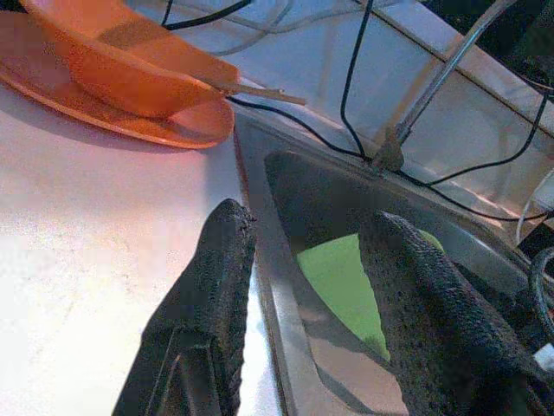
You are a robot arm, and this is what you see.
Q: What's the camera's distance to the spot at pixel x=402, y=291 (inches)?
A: Around 3.0in
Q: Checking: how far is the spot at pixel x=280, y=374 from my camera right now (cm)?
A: Around 17.3cm
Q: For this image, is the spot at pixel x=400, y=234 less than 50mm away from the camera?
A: No
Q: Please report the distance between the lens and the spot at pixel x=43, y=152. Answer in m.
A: Around 0.208m
